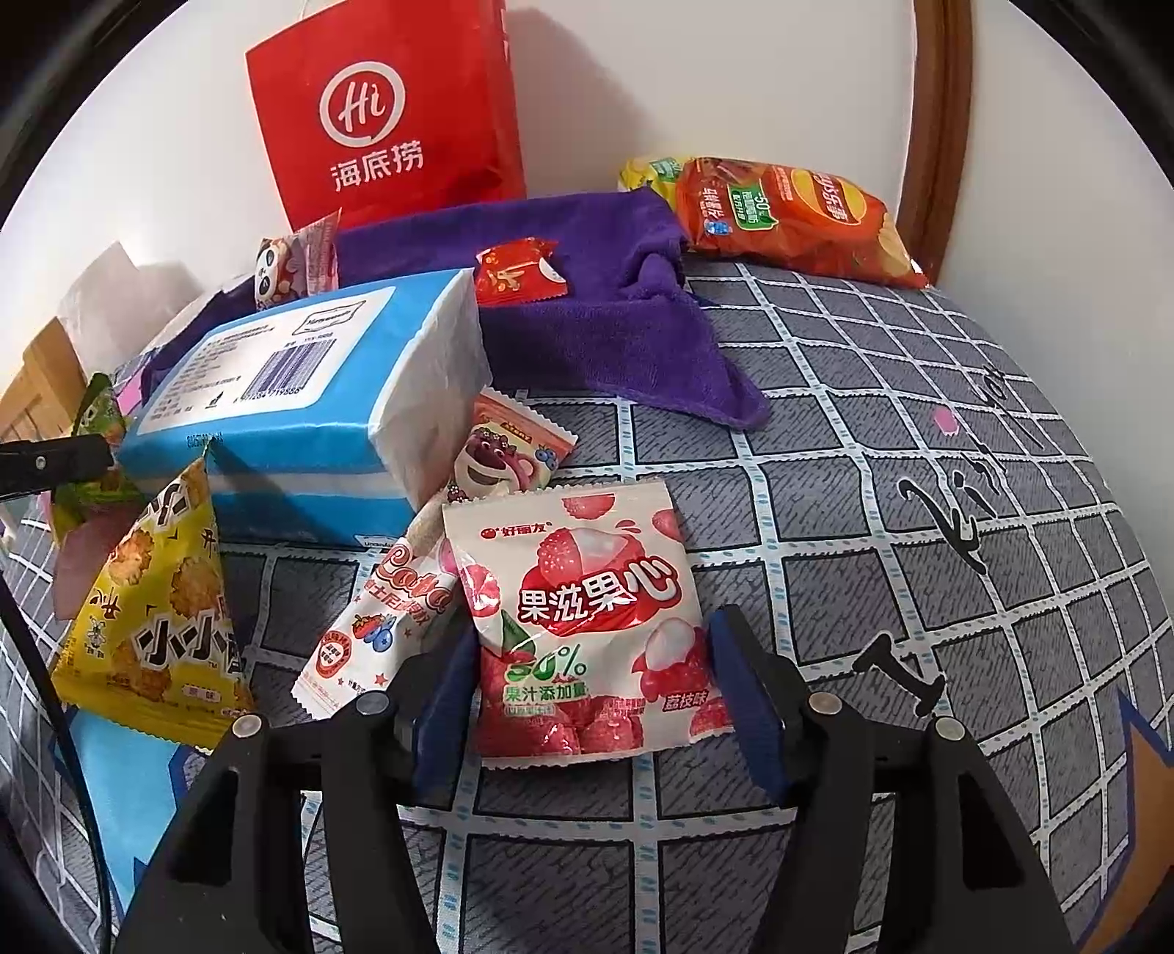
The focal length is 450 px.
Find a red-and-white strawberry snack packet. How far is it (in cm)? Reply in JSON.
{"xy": [580, 594], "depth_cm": 10.6}
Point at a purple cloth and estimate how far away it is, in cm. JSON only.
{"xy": [629, 332], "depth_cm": 16.5}
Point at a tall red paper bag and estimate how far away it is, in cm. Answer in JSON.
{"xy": [368, 150], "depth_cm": 26.4}
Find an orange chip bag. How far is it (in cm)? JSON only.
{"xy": [800, 220], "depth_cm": 24.8}
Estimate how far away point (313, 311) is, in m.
0.135
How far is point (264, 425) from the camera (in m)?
0.099
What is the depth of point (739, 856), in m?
0.076
